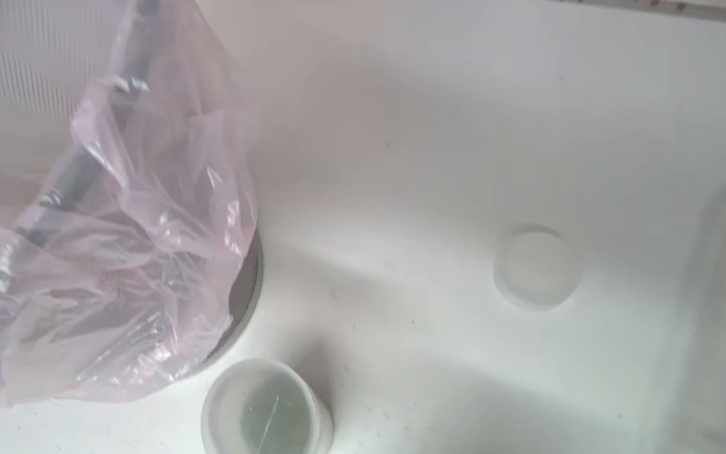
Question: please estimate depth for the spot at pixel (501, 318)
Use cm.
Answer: 38.4 cm.

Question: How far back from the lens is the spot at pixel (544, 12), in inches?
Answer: I'd estimate 19.4 in.

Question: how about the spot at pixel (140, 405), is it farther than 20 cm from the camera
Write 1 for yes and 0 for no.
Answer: 1

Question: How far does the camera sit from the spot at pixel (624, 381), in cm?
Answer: The camera is 36.6 cm from the spot at pixel (624, 381).

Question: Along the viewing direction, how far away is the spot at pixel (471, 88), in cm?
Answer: The camera is 46.5 cm from the spot at pixel (471, 88).

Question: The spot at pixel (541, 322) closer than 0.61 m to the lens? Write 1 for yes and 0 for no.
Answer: 1

